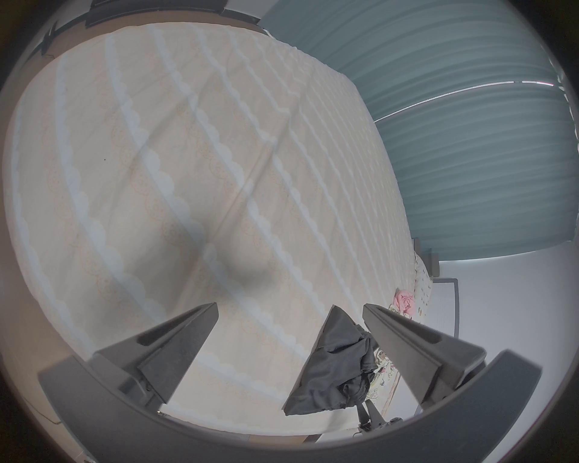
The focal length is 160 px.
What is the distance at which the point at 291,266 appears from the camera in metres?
0.215

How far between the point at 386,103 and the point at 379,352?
1.642 m

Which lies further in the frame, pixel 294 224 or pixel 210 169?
pixel 294 224

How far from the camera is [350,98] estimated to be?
1.929 ft

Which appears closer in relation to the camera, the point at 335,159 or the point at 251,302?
the point at 251,302

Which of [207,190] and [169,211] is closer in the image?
[169,211]

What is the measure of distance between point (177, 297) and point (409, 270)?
1305 millimetres

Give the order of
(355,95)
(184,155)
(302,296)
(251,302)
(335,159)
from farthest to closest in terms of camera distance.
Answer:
(355,95) > (335,159) > (302,296) > (251,302) > (184,155)

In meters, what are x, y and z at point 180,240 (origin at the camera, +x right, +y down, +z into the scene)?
(-0.100, 0.009, 0.127)

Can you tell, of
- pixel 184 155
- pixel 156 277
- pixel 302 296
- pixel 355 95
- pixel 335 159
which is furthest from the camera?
pixel 355 95

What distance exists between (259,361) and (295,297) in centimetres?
9.9

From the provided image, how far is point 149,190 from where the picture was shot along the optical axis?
0.110 metres

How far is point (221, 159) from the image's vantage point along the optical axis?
0.161 metres

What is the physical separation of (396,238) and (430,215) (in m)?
1.080

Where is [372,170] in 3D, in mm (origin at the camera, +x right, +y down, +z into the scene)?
(330, -239, 545)

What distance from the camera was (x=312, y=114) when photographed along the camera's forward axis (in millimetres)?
309

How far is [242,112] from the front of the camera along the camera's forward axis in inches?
7.34

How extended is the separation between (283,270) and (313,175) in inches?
6.89

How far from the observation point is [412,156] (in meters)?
1.066

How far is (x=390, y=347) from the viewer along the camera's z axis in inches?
2.30

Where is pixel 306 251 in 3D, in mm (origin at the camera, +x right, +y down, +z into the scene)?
(28, 31, 238)

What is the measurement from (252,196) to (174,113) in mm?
136

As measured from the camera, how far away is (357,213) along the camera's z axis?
38.0cm
